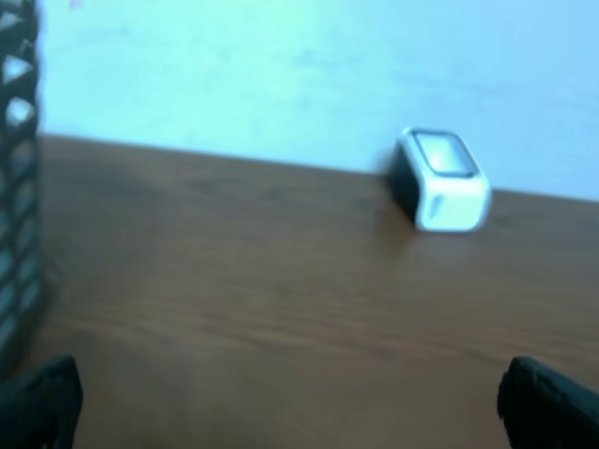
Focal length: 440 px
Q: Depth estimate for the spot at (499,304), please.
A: Maybe 0.427 m.
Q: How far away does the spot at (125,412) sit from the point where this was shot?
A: I'd estimate 0.263 m.
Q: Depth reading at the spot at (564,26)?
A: 0.565 m, roughly.
